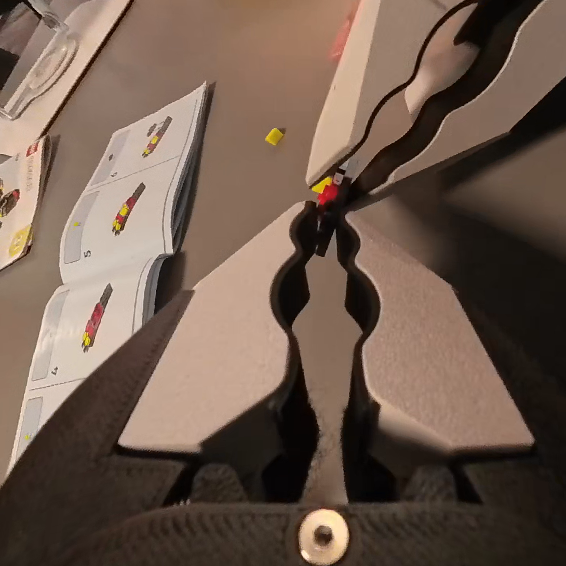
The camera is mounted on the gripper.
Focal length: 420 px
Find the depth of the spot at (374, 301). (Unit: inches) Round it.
4 in

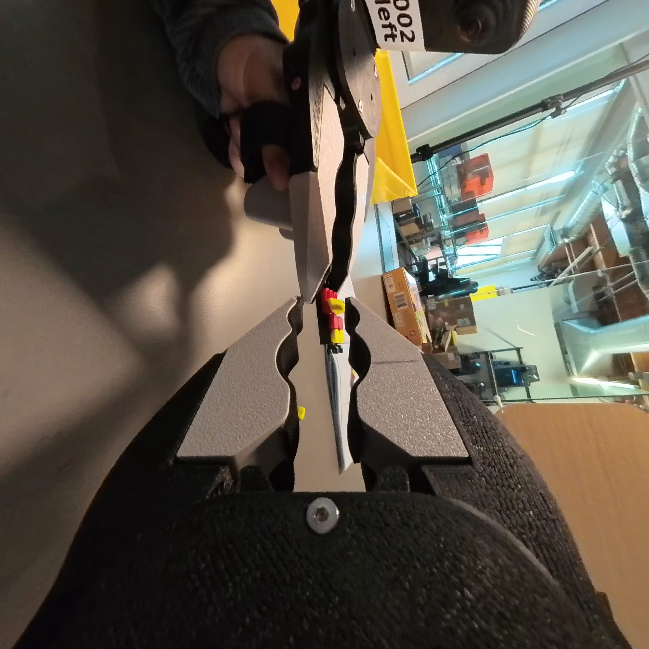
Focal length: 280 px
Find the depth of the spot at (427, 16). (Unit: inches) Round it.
5 in

